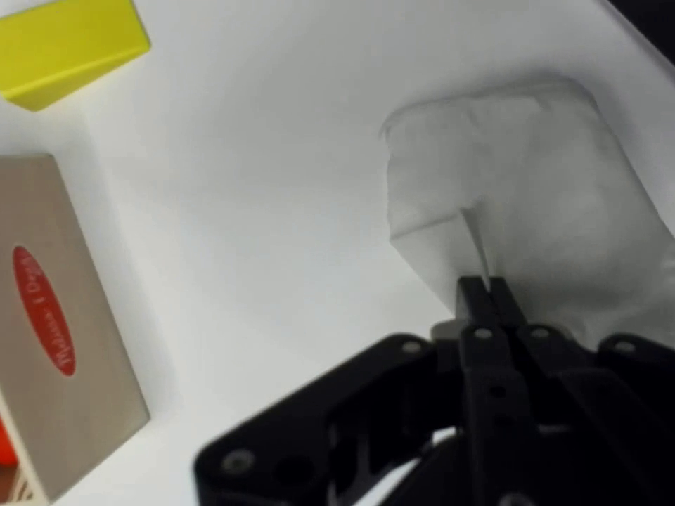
Between the paper towel at x=565, y=197 and the image centre, which has the larger pixel x-coordinate, the object or the centre?
=> the object
For the paper towel at x=565, y=197 to come early in a sideways sweep across the picture, which side should the sweep start on, left or right?
=> right
If I push the wooden block tray at x=84, y=337 from its left side, will it move toward the centre or away from the centre of the photo?
=> toward the centre
